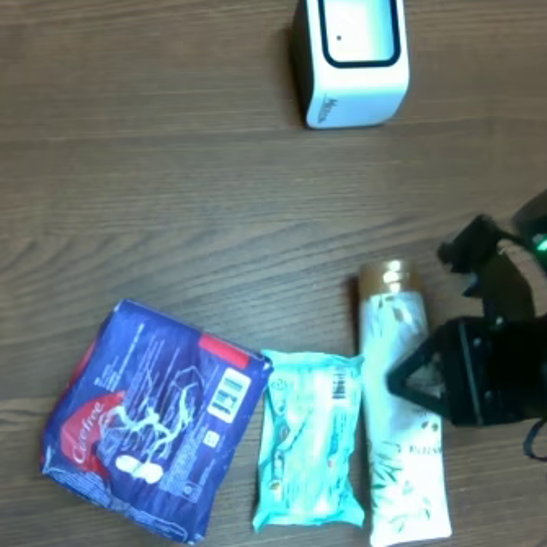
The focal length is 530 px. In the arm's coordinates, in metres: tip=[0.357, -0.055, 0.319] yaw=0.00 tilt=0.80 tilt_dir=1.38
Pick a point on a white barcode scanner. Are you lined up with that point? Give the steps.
White barcode scanner: pixel (350, 22)
Where the gripper would land if lowered vertically: (183, 436)
Offset right in the image ≈ 0.120 m
Offset up in the image ≈ 0.334 m
Image right, in the arm's axes = (cos(yaw), sin(yaw)) = (cos(0.00), sin(0.00)) = (1.000, 0.000)
Image up, in the arm's axes = (-sin(yaw), cos(yaw)) = (0.000, 1.000)
Move = offset right × image right + offset up × image up = 0.120 × (1.000, 0.000) + 0.334 × (0.000, 1.000) = (0.120, 0.334) m
Target = tip + move = (0.357, -0.055) + (0.120, 0.334) = (0.477, 0.279) m
Distance to move = √(0.120² + 0.334²) = 0.355 m
Lined up (within 0.02 m)? 0.355 ≥ 0.02, so no
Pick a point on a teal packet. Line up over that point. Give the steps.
Teal packet: pixel (314, 392)
Where the gripper would land if lowered vertically: (183, 436)
Offset right in the image ≈ 0.098 m
Offset up in the image ≈ 0.032 m
Image right, in the arm's axes = (cos(yaw), sin(yaw)) = (cos(0.00), sin(0.00)) = (1.000, 0.000)
Image up, in the arm's axes = (-sin(yaw), cos(yaw)) = (0.000, 1.000)
Move = offset right × image right + offset up × image up = 0.098 × (1.000, 0.000) + 0.032 × (0.000, 1.000) = (0.098, 0.032) m
Target = tip + move = (0.357, -0.055) + (0.098, 0.032) = (0.455, -0.023) m
Distance to move = √(0.098² + 0.032²) = 0.103 m
Lined up before the move (within 0.02 m)? 0.103 ≥ 0.02, so no
